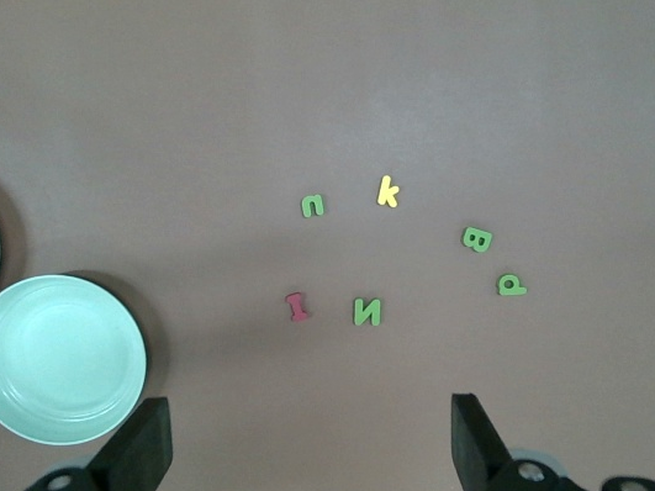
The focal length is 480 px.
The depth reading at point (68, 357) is 576 mm.
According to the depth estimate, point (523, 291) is 556 mm from the camera.
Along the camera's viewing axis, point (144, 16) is 529 mm out.
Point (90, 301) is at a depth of 566 mm.
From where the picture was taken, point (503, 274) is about 560 mm away.
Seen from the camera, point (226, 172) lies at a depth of 550 mm.
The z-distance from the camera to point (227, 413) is 587 mm.
